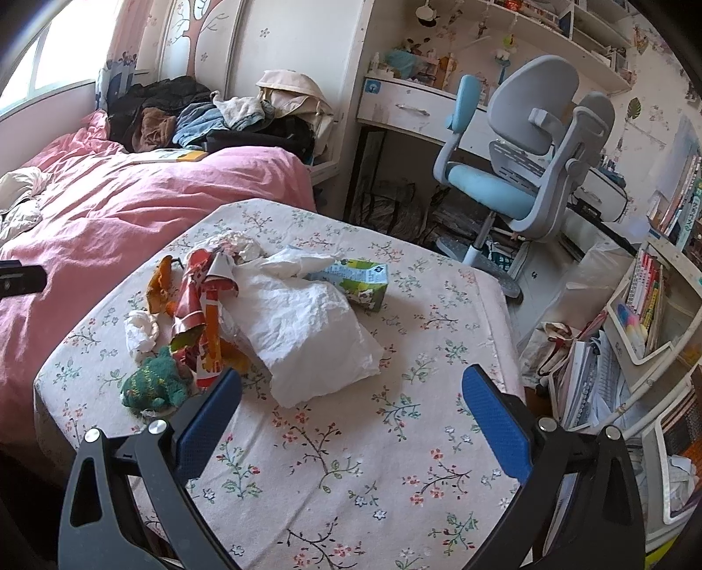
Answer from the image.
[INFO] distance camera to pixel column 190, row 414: 7 cm
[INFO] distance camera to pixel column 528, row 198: 54 cm
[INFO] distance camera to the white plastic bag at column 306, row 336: 19 cm
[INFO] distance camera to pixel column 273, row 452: 17 cm
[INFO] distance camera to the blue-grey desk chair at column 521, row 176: 55 cm
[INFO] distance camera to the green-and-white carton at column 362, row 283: 29 cm
